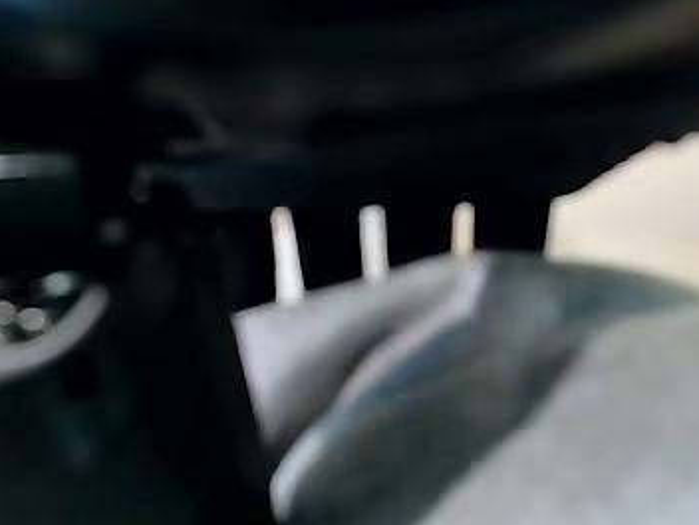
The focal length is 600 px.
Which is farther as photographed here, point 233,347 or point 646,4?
point 233,347

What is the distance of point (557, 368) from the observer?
85 millimetres

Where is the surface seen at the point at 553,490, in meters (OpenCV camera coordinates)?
(0.027, 0.030, 0.075)

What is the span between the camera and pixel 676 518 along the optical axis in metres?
0.068

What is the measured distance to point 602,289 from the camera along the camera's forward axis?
0.098 m

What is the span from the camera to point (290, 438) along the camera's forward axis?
0.094 metres

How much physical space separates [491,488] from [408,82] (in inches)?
2.12

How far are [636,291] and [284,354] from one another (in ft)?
0.206

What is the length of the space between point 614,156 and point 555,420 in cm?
3.7

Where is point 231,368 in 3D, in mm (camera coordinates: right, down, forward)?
(-14, 13, 74)

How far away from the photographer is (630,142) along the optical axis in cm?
6.4

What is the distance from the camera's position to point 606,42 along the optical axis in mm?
52

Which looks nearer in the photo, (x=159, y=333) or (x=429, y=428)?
(x=159, y=333)

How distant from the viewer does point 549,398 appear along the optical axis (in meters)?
0.082

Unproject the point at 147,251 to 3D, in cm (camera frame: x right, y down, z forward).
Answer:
(-2.0, -0.1, 6.3)

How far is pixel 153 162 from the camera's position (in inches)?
2.61

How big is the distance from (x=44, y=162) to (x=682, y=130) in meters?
0.063

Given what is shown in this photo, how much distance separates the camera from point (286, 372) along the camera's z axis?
0.334ft

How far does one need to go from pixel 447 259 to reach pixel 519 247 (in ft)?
0.041

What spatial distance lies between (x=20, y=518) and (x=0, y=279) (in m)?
0.025
